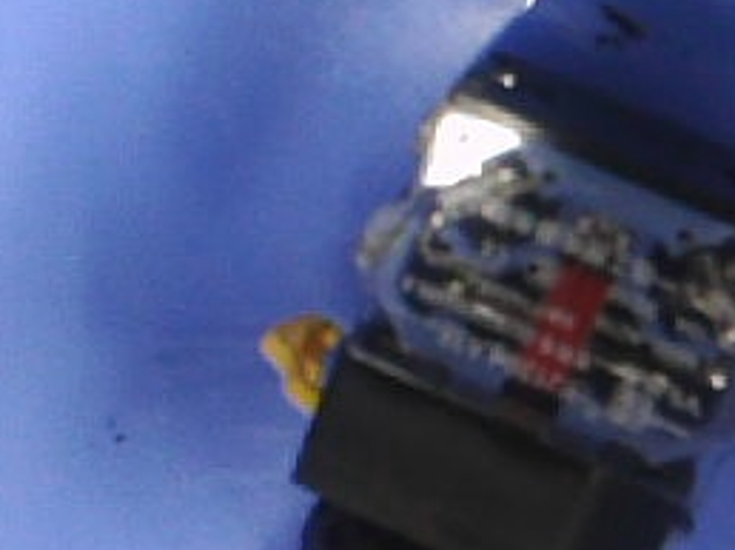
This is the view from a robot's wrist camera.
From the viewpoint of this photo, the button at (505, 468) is 0.120 metres away.
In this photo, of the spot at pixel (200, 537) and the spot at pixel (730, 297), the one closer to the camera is the spot at pixel (730, 297).
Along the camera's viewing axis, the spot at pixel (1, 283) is 0.161 metres out.
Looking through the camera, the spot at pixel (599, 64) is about 0.137 metres away.
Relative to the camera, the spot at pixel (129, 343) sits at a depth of 0.159 metres.
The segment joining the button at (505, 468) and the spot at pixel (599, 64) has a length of 0.043 metres.
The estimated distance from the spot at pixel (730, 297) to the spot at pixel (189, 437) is 0.071 metres.
